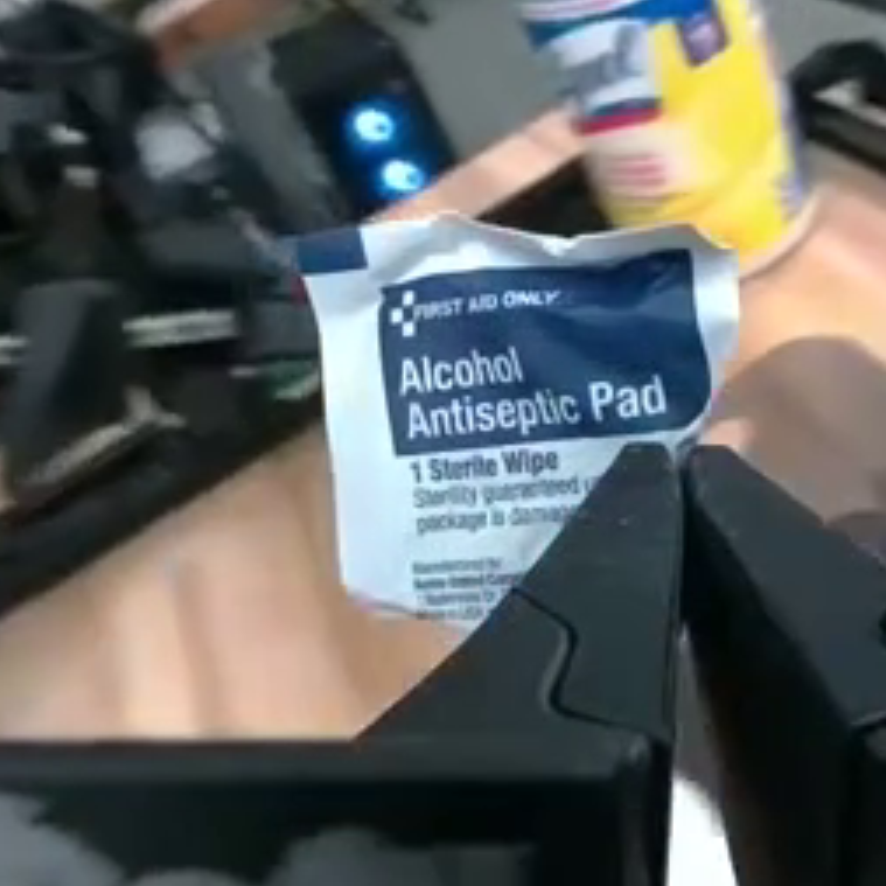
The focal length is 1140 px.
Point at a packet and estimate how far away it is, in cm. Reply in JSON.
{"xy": [523, 351], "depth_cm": 12.3}
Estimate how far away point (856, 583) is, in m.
0.077
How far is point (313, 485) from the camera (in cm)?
58.7
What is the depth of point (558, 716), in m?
0.060
